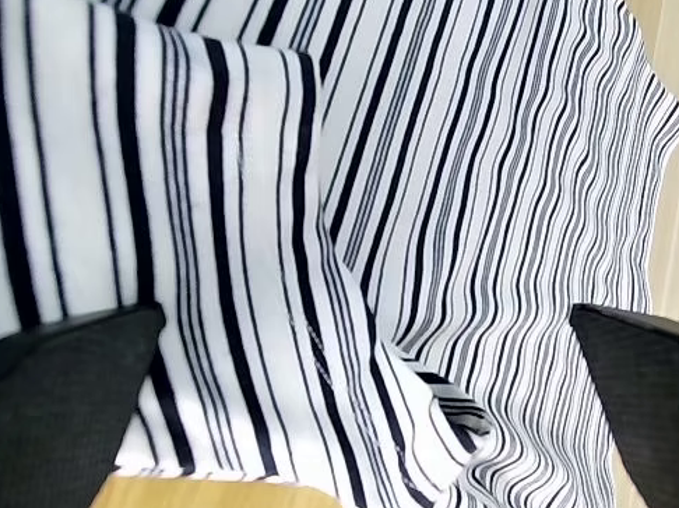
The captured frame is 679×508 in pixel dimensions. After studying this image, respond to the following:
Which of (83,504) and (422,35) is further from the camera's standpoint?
(422,35)

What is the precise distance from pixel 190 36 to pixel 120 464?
9.9cm

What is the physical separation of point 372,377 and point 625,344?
0.214 feet

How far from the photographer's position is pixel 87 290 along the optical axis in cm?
8.9

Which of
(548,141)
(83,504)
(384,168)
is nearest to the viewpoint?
(83,504)

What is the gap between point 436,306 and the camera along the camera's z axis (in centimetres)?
17.6

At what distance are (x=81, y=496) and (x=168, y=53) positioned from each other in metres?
0.09

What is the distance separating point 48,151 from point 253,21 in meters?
0.07

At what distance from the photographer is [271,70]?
11.2 cm

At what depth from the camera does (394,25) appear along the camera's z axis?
15.9 centimetres

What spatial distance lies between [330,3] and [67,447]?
13.7 centimetres

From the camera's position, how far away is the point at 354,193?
0.477 ft

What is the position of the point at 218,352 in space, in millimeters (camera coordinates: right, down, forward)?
(-30, 25, 105)

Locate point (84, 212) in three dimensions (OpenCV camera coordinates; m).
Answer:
(-0.053, -0.009, 0.088)

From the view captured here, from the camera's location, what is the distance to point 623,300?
337 mm

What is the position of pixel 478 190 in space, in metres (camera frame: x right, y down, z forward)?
(0.063, -0.029, 0.197)

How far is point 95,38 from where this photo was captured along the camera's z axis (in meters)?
0.09

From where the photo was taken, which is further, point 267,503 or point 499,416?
point 499,416

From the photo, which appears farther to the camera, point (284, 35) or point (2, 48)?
point (284, 35)

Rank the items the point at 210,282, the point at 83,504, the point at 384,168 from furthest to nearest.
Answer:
the point at 384,168 → the point at 210,282 → the point at 83,504

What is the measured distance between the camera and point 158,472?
0.323 ft

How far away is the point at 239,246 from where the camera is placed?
4.25 inches
